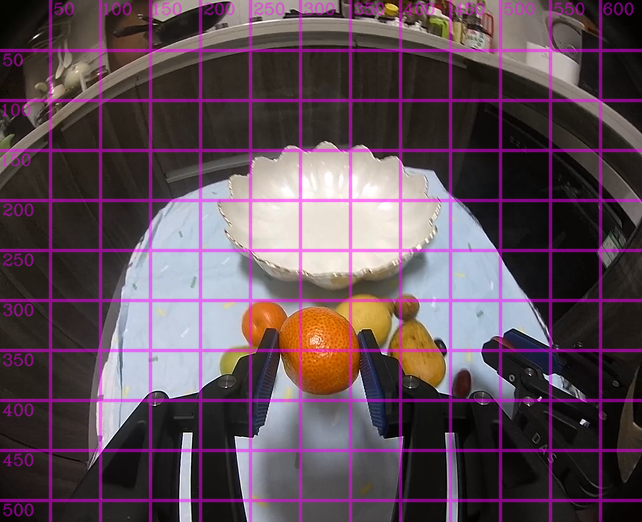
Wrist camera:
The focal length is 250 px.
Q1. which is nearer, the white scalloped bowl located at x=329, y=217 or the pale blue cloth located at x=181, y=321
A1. pale blue cloth

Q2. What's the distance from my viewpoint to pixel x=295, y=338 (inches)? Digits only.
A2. 4.2

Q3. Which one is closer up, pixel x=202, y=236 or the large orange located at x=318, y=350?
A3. large orange located at x=318, y=350

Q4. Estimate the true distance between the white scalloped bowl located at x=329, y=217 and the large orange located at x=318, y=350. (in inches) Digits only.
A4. 11.1

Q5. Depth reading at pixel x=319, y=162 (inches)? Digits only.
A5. 15.2

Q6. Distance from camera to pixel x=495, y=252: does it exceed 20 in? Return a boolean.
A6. false

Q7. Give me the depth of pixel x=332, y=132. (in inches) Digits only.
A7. 24.1

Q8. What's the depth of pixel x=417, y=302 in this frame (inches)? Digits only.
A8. 9.6

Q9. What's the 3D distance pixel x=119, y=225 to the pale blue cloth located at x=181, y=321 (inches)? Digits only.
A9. 30.5

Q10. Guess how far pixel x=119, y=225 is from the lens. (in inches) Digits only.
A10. 27.3

